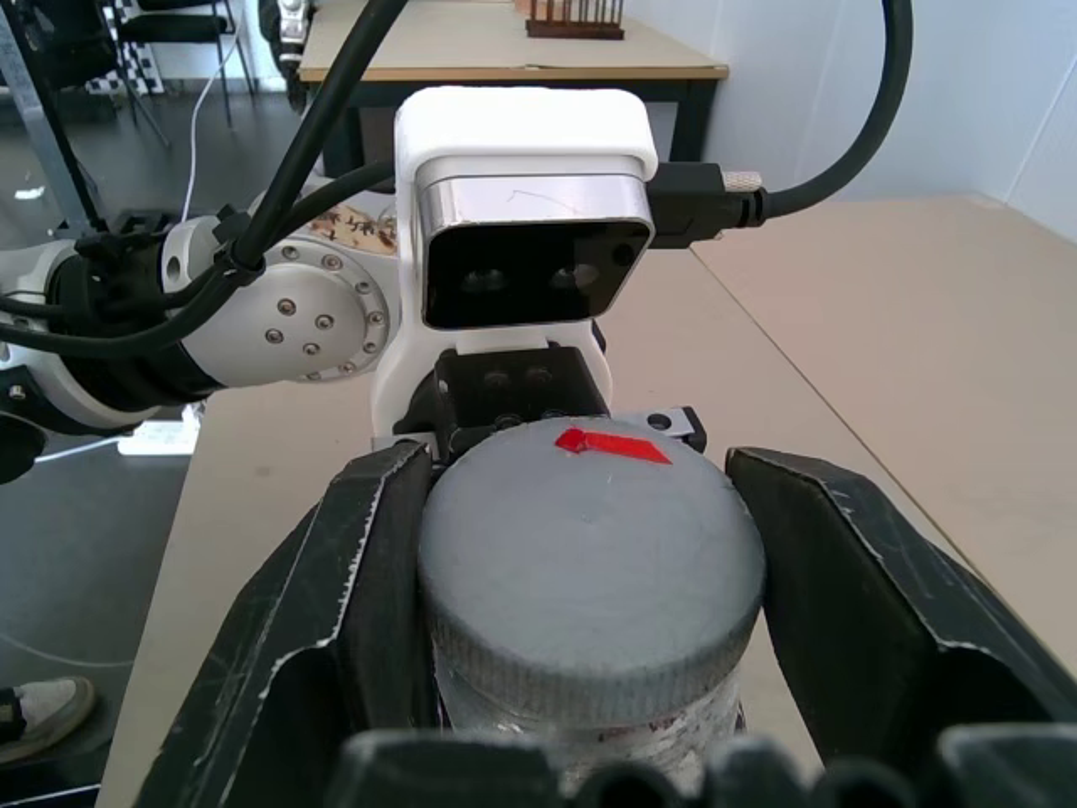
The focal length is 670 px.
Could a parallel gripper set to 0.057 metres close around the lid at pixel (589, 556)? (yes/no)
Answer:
yes
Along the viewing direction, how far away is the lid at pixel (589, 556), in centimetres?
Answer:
approximately 8.4 centimetres
